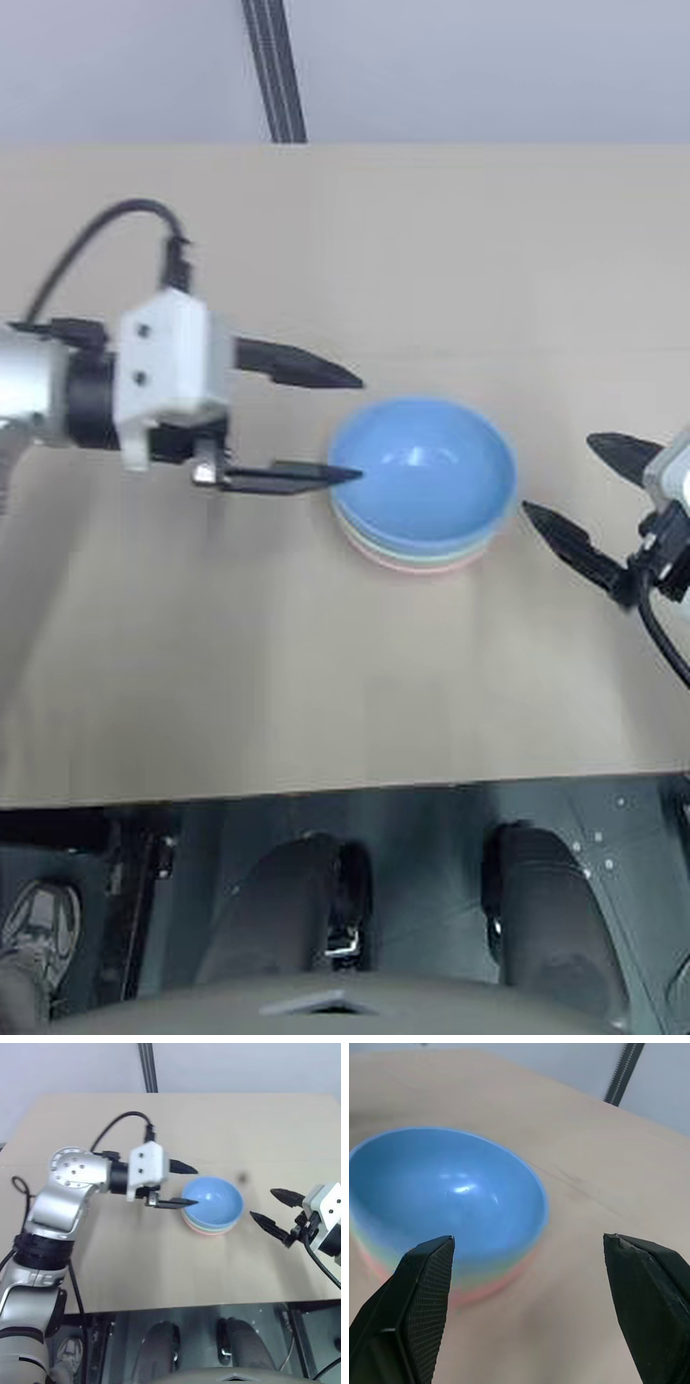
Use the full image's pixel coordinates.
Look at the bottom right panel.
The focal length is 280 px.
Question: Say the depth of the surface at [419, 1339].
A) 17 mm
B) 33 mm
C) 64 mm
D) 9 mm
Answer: C

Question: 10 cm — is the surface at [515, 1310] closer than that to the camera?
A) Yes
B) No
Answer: B

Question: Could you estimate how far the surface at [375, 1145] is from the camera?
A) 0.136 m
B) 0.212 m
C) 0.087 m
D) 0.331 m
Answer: B

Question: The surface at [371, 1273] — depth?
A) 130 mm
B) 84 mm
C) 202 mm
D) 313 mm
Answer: C

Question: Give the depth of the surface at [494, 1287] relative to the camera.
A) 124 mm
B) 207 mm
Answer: B

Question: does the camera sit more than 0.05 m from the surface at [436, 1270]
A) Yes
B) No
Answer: A

